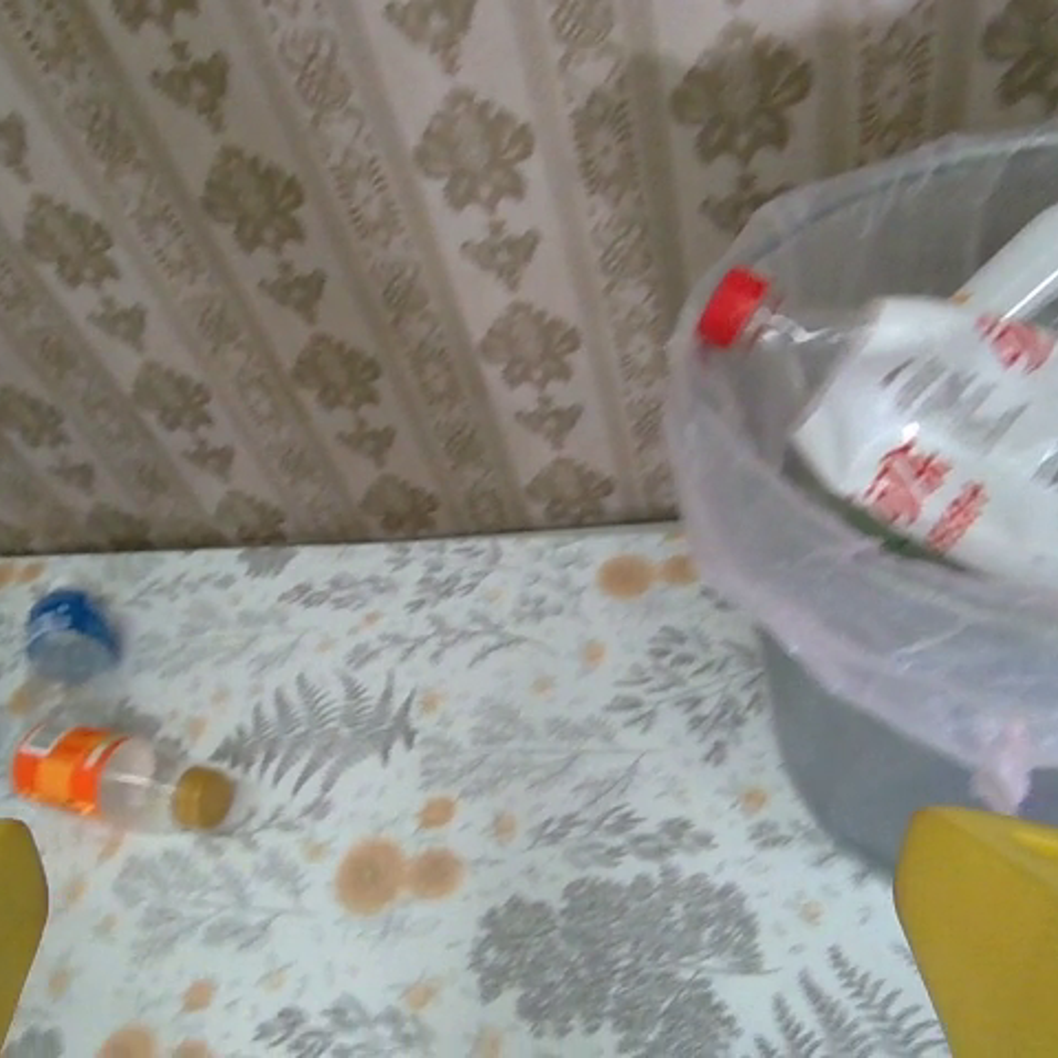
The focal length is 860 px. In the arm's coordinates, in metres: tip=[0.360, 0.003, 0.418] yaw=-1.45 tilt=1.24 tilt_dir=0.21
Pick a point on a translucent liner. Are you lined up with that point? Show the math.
Translucent liner: at (785, 607)
Spot straight below the gripper: below the image
Gap right in the image ≈ 0.066 m
Gap up in the image ≈ 0.132 m
Image right, in the arm's axes = (cos(yaw), sin(yaw)) = (cos(-1.45), sin(-1.45)) = (0.121, -0.993)
Image up, in the arm's axes = (-sin(yaw), cos(yaw)) = (0.993, 0.121)
Move = gap right × image right + gap up × image up = 0.066 × (0.121, -0.993) + 0.132 × (0.993, 0.121) = (0.139, -0.050) m
Goal = tip + move = (0.360, 0.003) + (0.139, -0.050) = (0.499, -0.047) m
Distance to move = √(0.139² + (-0.050)²) = 0.148 m
Lined up (within 0.02 m)? 0.148 ≥ 0.02, so no
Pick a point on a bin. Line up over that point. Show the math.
Bin: at (895, 761)
Spot straight below the gripper: below the image
Gap right in the image ≈ 0.107 m
Gap up in the image ≈ 0.135 m
Image right, in the arm's axes = (cos(yaw), sin(yaw)) = (cos(-1.45), sin(-1.45)) = (0.121, -0.993)
Image up, in the arm's axes = (-sin(yaw), cos(yaw)) = (0.993, 0.121)
Move = gap right × image right + gap up × image up = 0.107 × (0.121, -0.993) + 0.135 × (0.993, 0.121) = (0.147, -0.090) m
Goal = tip + move = (0.360, 0.003) + (0.147, -0.090) = (0.507, -0.087) m
Distance to move = √(0.147² + (-0.090)²) = 0.172 m
Lined up already (within 0.02 m)? 0.172 ≥ 0.02, so no
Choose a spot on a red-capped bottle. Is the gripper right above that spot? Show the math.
Red-capped bottle: at (741, 309)
Spot straight below the gripper: below the image
Gap right in the image ≈ 0.080 m
Gap up in the image ≈ 0.234 m
Image right, in the arm's axes = (cos(yaw), sin(yaw)) = (cos(-1.45), sin(-1.45)) = (0.121, -0.993)
Image up, in the arm's axes = (-sin(yaw), cos(yaw)) = (0.993, 0.121)
Move = gap right × image right + gap up × image up = 0.080 × (0.121, -0.993) + 0.234 × (0.993, 0.121) = (0.242, -0.051) m
Goal = tip + move = (0.360, 0.003) + (0.242, -0.051) = (0.602, -0.048) m
Distance to move = √(0.242² + (-0.051)²) = 0.247 m
Lined up (within 0.02 m)? 0.247 ≥ 0.02, so no
